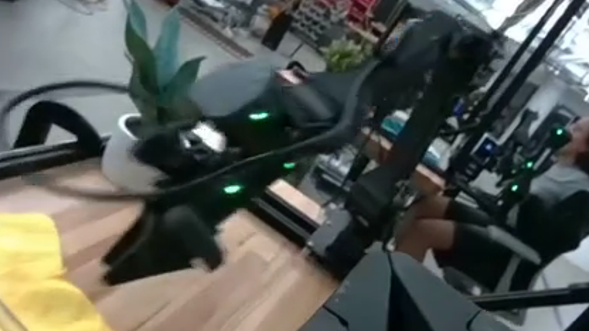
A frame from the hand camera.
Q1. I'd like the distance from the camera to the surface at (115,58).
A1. 145.0 inches

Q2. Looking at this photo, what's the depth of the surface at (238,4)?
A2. 193.2 inches

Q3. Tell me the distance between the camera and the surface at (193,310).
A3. 19.8 inches

